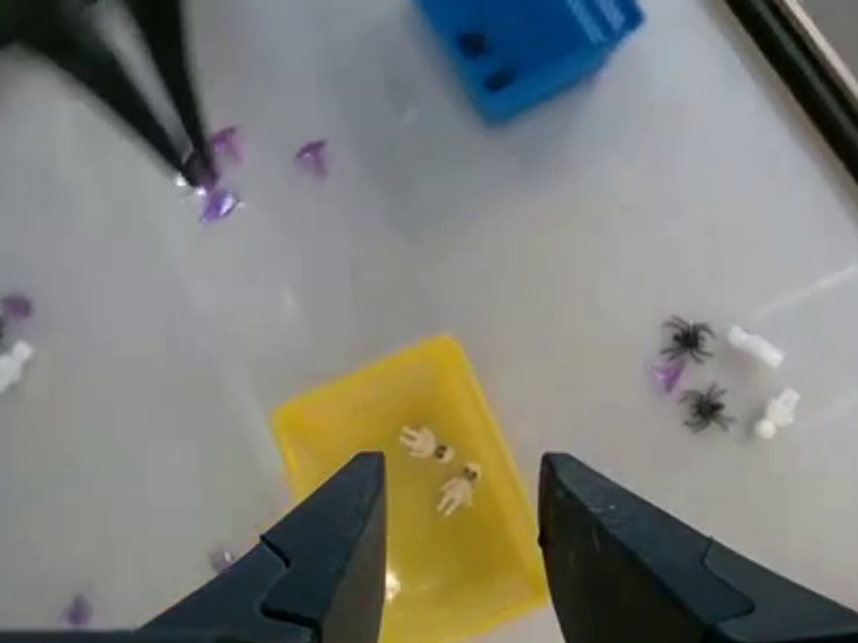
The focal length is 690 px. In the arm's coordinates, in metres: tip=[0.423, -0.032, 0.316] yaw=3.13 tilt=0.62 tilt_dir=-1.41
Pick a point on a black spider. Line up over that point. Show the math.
Black spider: at (705, 401)
Spot straight below the gripper: (496, 533)
Error right in the picture: about 0.130 m
Error up in the picture: about 0.079 m
Picture right, in the arm's axes = (cos(yaw), sin(yaw)) = (cos(3.13), sin(3.13)) = (-1.000, 0.012)
Picture up, in the arm's axes = (-sin(yaw), cos(yaw)) = (-0.012, -1.000)
Move = error right * picture right + error up * picture up = 0.130 * (-1.000, 0.012) + 0.079 * (-0.012, -1.000) = (-0.131, -0.077) m
Target = tip + move = (0.423, -0.032) + (-0.131, -0.077) = (0.292, -0.109) m
Length of the move = sqrt((-0.131)^2 + (-0.077)^2) = 0.152 m
Lined up before moving (within 0.02 m)? 0.152 >= 0.02, so no
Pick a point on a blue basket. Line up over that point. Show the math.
Blue basket: at (528, 45)
Spot straight below the gripper: (496, 533)
Error right in the picture: about 0.032 m
Error up in the picture: about 0.329 m
Picture right, in the arm's axes = (cos(yaw), sin(yaw)) = (cos(3.13), sin(3.13)) = (-1.000, 0.012)
Picture up, in the arm's axes = (-sin(yaw), cos(yaw)) = (-0.012, -1.000)
Move = error right * picture right + error up * picture up = 0.032 * (-1.000, 0.012) + 0.329 * (-0.012, -1.000) = (-0.036, -0.329) m
Target = tip + move = (0.423, -0.032) + (-0.036, -0.329) = (0.387, -0.361) m
Length of the move = sqrt((-0.036)^2 + (-0.329)^2) = 0.331 m
Lined up before moving (within 0.02 m)? 0.331 >= 0.02, so no
